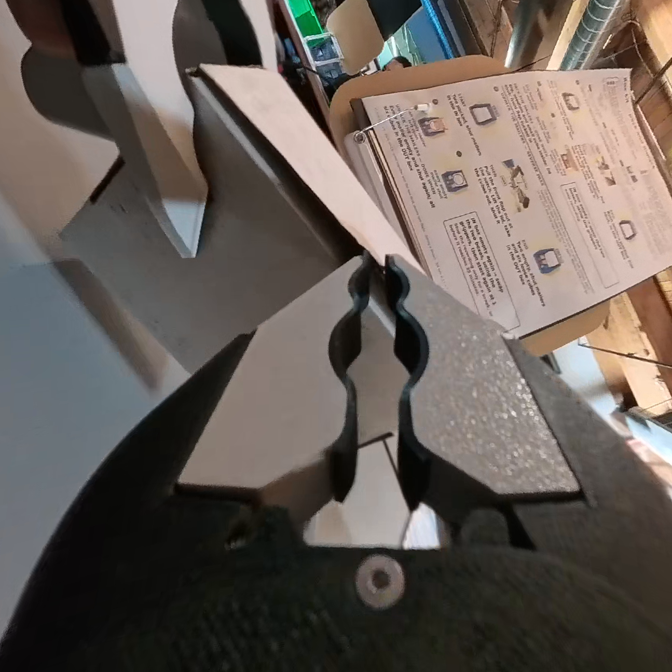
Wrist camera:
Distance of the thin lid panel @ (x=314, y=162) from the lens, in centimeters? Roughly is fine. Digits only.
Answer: 15
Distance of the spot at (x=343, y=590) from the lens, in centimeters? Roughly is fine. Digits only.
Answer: 5
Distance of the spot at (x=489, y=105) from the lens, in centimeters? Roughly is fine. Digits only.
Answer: 43
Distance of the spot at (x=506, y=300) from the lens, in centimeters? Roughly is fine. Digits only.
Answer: 41
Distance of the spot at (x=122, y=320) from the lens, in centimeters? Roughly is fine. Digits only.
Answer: 23
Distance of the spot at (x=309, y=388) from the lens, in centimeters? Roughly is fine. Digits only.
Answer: 8
